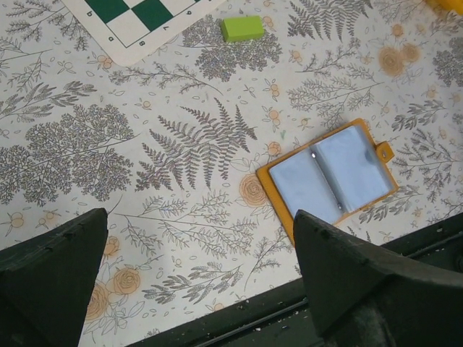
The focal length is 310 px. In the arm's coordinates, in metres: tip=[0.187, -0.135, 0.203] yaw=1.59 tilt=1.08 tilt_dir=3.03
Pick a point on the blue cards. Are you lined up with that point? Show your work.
Blue cards: pixel (328, 170)
Where the gripper would land if it went straight down: (158, 227)
Error right in the picture: about 0.202 m
Error up in the picture: about 0.070 m
Picture right, in the arm's axes = (cos(yaw), sin(yaw)) = (cos(1.59), sin(1.59)) = (-0.019, 1.000)
Picture up, in the arm's axes = (-sin(yaw), cos(yaw)) = (-1.000, -0.019)
Move = error right * picture right + error up * picture up = 0.202 * (-0.019, 1.000) + 0.070 * (-1.000, -0.019) = (-0.074, 0.201) m
New position = tip + move = (0.187, -0.135) + (-0.074, 0.201) = (0.113, 0.066) m
Distance to move = sqrt((-0.074)^2 + 0.201^2) = 0.214 m
Lined up (within 0.02 m)? 0.214 >= 0.02, so no
